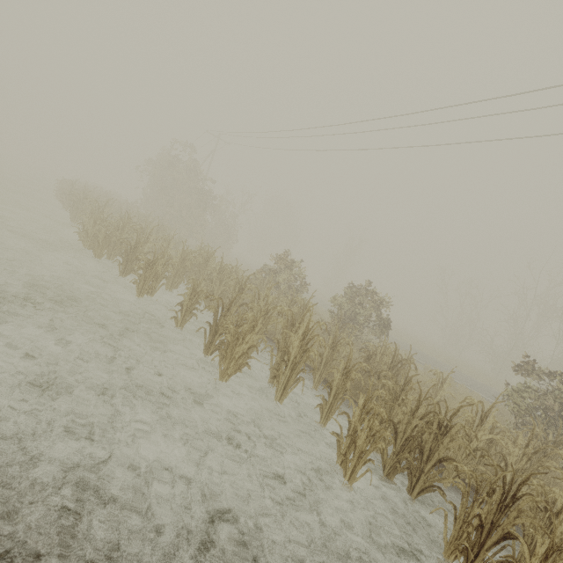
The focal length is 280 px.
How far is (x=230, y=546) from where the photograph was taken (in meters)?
2.58

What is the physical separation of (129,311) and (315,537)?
5.86 m

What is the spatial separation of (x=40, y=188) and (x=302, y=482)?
30.5 metres

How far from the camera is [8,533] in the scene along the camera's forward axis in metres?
2.02

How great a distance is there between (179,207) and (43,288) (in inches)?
707

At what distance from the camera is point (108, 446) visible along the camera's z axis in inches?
120

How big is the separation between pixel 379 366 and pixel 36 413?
6.86 metres

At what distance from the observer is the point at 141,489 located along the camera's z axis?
274 centimetres

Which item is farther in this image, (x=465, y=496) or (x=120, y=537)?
(x=465, y=496)

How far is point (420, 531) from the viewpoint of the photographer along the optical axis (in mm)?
3756

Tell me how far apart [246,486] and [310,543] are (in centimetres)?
86

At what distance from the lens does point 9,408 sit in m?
2.97

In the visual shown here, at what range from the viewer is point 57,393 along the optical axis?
344 cm

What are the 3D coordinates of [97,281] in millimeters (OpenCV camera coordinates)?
(-5153, 12, 7871)

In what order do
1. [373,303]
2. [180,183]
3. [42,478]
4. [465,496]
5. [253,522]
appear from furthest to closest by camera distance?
[180,183] > [373,303] > [465,496] > [253,522] > [42,478]

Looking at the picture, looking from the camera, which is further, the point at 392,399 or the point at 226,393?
the point at 392,399

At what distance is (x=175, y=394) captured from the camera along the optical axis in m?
4.41

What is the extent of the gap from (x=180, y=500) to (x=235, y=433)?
1.37 metres

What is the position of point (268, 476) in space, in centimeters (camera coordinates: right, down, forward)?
(-16, 249, 360)

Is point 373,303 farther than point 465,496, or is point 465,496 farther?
point 373,303

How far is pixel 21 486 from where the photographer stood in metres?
2.33

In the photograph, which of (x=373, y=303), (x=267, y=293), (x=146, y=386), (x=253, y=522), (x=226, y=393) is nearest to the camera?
(x=253, y=522)
